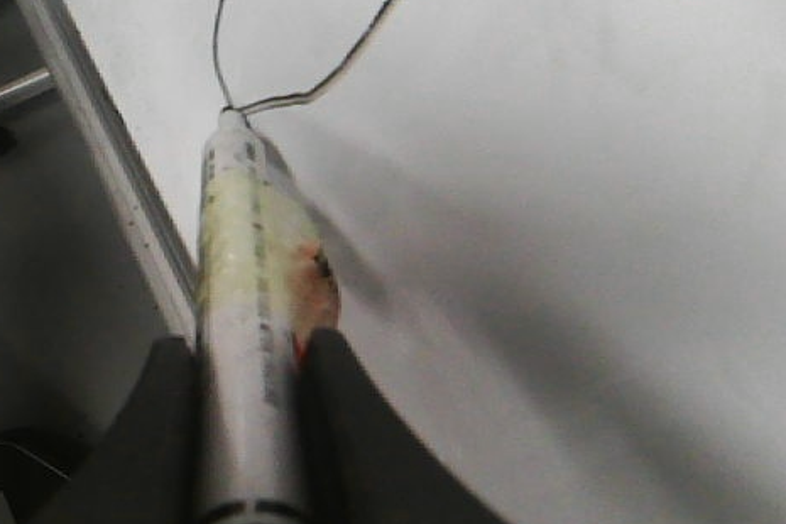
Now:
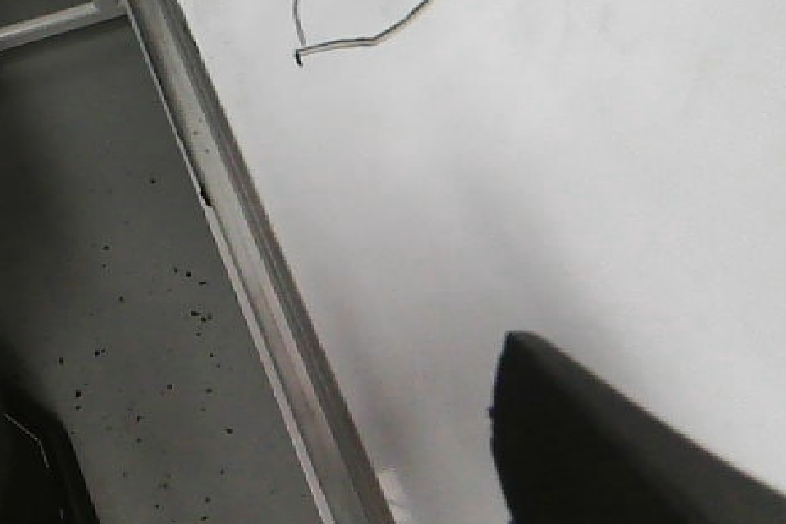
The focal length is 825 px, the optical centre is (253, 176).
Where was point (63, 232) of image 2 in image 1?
[110, 277]
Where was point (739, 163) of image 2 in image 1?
out of view
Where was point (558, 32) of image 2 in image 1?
[541, 66]
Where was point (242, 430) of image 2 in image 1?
hidden
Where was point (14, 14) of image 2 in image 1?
[33, 60]
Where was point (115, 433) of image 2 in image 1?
hidden
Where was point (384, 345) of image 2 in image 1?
hidden
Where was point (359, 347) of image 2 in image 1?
hidden
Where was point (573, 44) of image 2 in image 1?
[564, 82]
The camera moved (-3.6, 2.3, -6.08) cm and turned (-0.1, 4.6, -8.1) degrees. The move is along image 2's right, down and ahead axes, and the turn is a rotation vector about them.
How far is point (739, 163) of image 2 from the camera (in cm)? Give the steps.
In image 1: out of view, so can't triangulate
Estimated depth ≈ 17.9 cm
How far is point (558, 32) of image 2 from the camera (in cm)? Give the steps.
In image 1: (541, 66)
Lens distortion: small
With the camera's turn undone = (541, 66) rotated by (0.1, -4.6, 8.1) degrees = (481, 103)
Disparity in x = 481 − 558 = -77 px
Pixels from centre = 481 − 253 = 228 px
Depth = (focal length × move right − pixels from centre × move ahead) ÷ disparity = (825 × (-3.6) − 228 × (-6.08)) ÷ (-77) = (-2970 − (-1386.24)) ÷ (-77) = -1583.76 ÷ (-77) = 20.6 cm
